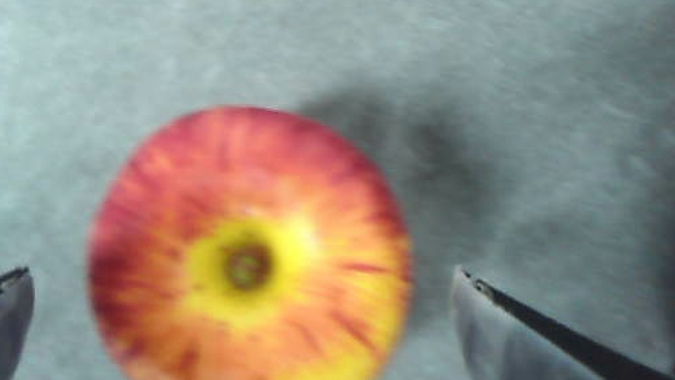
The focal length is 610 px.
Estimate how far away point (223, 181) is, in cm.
11.5
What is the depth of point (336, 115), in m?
0.174
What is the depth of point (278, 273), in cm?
11.3
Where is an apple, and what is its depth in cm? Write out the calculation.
Position in the image: (250, 271)
Endpoints: (122, 170), (380, 371)
Apparent size = sqrt((380 - 122)^2 + (371 - 170)^2) = 327 px
True size: about 6.3 cm
Distance from the camera = focal length * true size / apparent size = 610 * 6.3 / 327 = 11.8 cm
